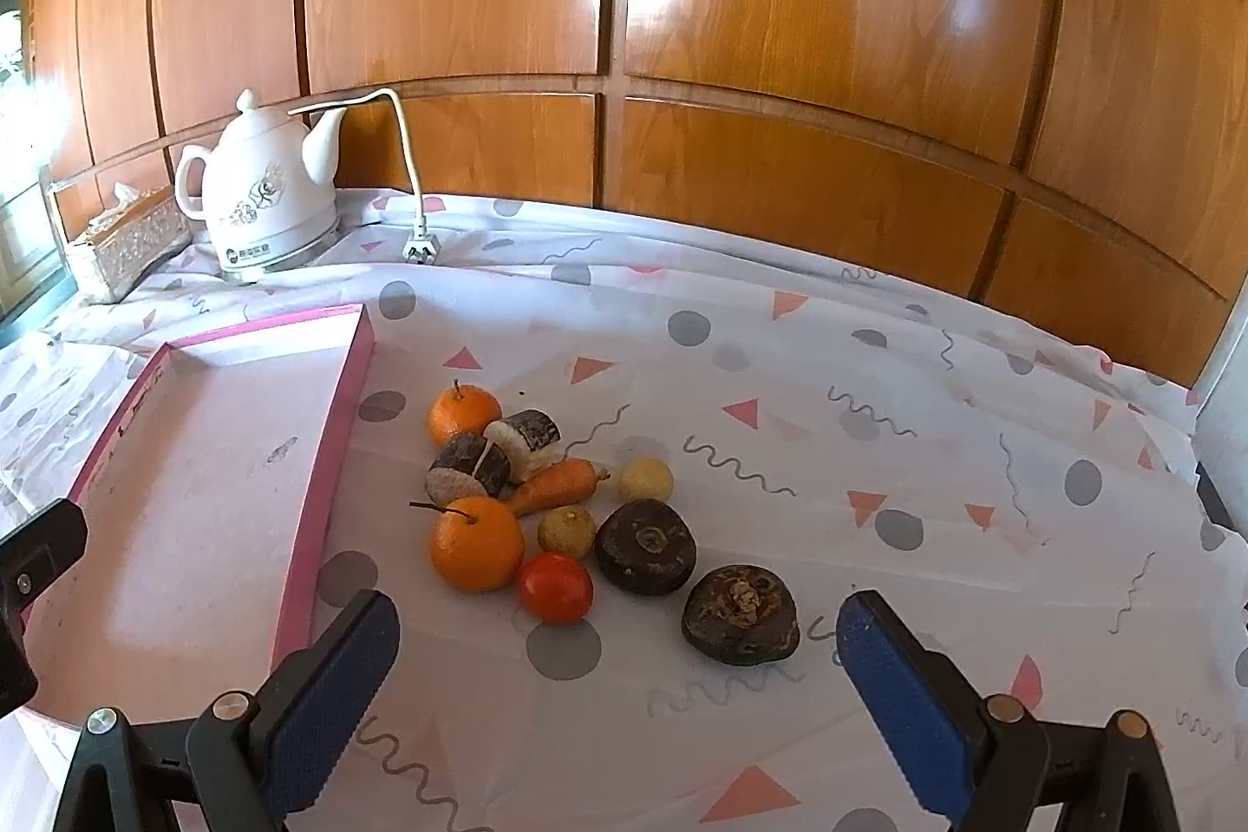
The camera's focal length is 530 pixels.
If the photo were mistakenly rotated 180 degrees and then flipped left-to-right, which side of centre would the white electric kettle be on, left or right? Left
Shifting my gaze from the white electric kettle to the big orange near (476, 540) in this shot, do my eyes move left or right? Right
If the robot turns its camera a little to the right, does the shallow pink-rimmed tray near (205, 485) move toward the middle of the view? No
